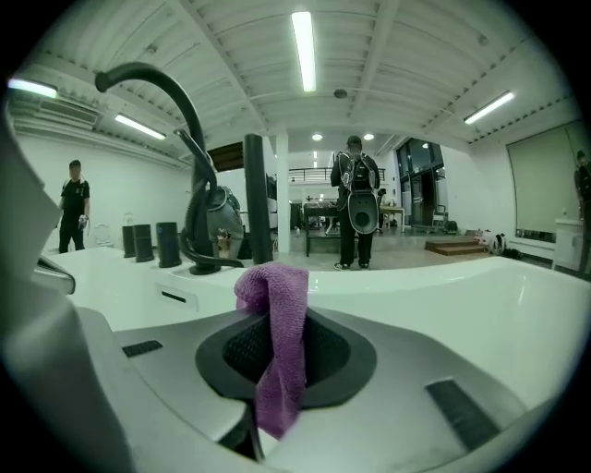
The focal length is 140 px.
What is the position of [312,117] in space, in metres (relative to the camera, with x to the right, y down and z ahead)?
(0.449, -2.465, 2.430)

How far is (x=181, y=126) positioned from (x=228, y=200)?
7.591ft

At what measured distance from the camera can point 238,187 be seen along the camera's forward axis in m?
2.552

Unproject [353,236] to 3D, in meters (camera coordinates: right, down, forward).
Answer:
(0.799, 0.019, 1.717)

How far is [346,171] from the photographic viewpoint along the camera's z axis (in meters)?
1.415

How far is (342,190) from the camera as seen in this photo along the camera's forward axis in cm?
154.6

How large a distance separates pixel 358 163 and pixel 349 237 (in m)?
0.906

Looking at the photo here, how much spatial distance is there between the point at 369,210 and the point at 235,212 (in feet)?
5.293

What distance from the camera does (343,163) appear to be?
1.466m

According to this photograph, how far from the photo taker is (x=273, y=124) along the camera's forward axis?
8.414ft

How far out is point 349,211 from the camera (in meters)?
1.433

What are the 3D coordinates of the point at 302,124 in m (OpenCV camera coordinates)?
(0.234, -2.319, 2.488)

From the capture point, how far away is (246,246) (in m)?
2.260

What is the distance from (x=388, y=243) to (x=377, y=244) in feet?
0.874

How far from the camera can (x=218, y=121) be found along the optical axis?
7.679ft

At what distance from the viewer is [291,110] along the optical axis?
88.75 inches

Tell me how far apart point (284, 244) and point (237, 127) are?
2861mm
